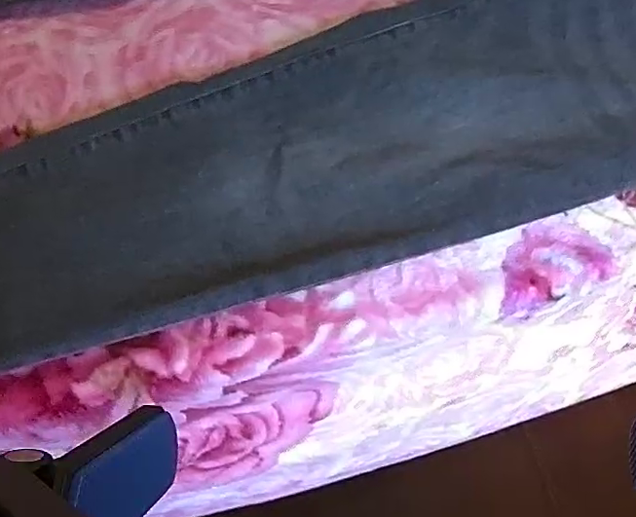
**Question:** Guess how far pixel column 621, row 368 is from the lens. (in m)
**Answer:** 0.724 m.

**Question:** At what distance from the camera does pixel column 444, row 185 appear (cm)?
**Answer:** That's 49.7 cm.

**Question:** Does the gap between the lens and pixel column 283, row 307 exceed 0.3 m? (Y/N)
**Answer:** Y

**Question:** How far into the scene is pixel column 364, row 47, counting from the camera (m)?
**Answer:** That's 0.544 m.

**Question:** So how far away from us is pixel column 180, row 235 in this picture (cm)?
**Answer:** 47.1 cm or so.

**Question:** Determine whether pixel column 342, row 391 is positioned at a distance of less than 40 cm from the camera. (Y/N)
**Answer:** N

